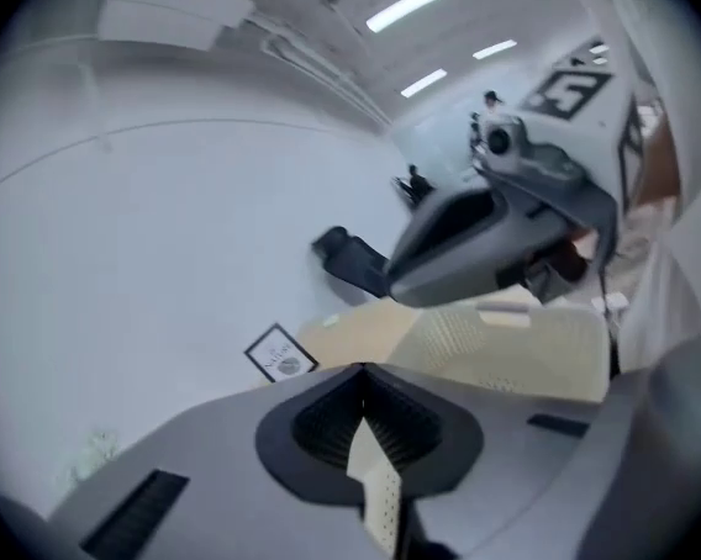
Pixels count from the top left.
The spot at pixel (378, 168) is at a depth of 3.208 m.
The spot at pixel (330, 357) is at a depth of 0.636 m.
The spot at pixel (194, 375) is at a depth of 0.558 m.
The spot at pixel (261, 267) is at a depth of 0.956 m.
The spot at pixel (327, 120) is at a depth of 2.187 m.
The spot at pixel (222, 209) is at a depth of 0.844 m.
